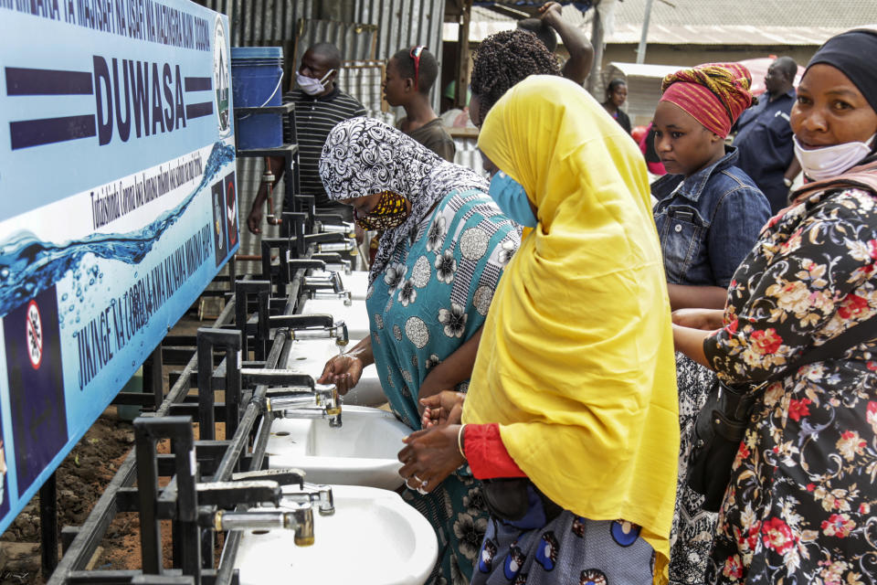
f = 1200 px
Query: Find the depth of the red and yellow face mask seen at (385,213). Round it.
Result: 339 cm
Query: Find the depth of the white patterned headscarf seen at (389,170). Round it.
Result: 336 cm
Query: Find the depth of the surface at (835,477). Round it.
Result: 285 cm
Query: Find the depth of the surface at (340,371). Round it.
Result: 359 cm
Query: Find the depth of the surface at (566,438). Round it.
Result: 275 cm
Query: Find the depth of the surface at (689,88). Round it.
Result: 352 cm
